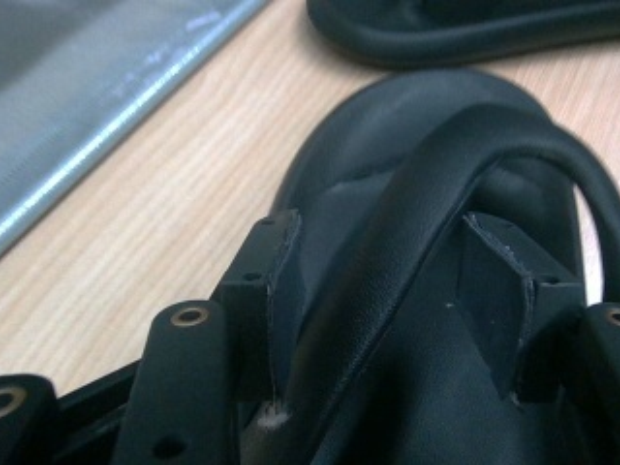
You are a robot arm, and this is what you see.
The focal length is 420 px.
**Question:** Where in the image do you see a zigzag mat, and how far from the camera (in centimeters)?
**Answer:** I don't see a zigzag mat.

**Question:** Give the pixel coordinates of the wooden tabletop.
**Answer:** (154, 223)

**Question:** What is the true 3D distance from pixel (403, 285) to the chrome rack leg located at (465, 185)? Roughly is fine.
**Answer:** I don't see a chrome rack leg.

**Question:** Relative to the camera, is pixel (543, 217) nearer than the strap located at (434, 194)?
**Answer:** No

